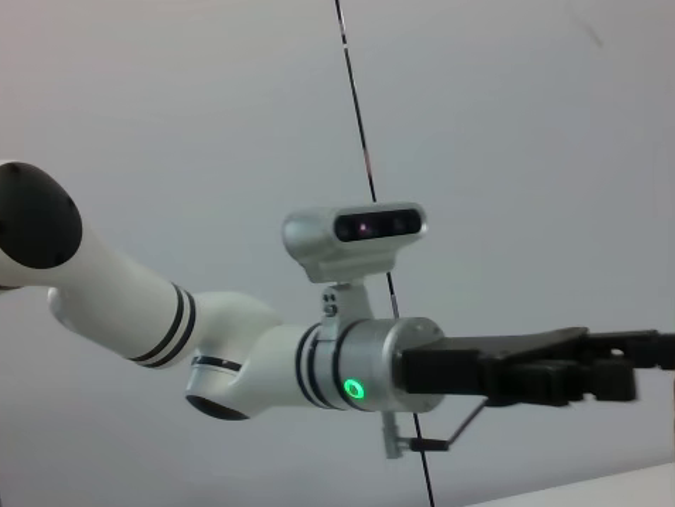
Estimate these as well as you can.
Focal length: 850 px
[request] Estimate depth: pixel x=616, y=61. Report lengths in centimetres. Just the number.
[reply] 83.4
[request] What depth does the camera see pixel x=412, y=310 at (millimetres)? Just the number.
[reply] 832
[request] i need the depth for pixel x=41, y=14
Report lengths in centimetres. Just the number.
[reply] 80.4
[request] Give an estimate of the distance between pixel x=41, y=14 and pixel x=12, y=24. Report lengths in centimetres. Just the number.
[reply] 2.8
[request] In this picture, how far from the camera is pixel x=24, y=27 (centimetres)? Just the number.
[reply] 80.3
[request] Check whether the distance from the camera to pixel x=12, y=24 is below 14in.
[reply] no
